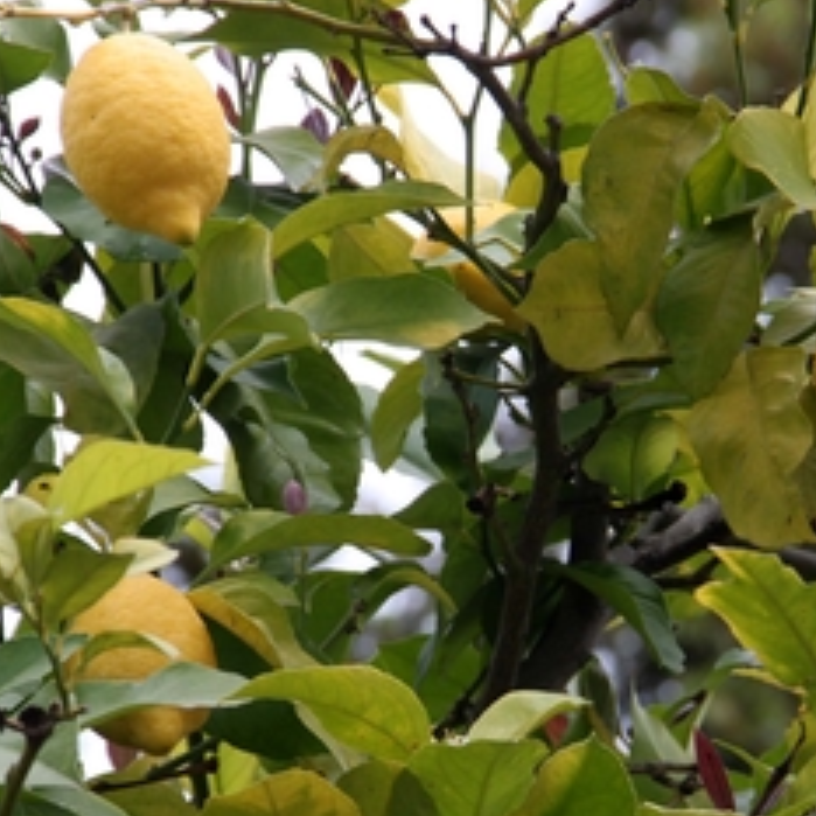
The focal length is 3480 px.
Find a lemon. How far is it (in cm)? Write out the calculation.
Pixel: (145, 138)
Edge pixels: (106, 40), (190, 239)
Apparent size = √((190 - 106)² + (239 - 40)²) = 216 px
Real size ≈ 8.2 cm
Distance from the camera = focal length · real size / apparent size = 3480 · 8.2 / 216 = 132.1 cm
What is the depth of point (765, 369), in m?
1.311
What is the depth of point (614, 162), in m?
1.259
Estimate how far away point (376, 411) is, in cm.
136.6
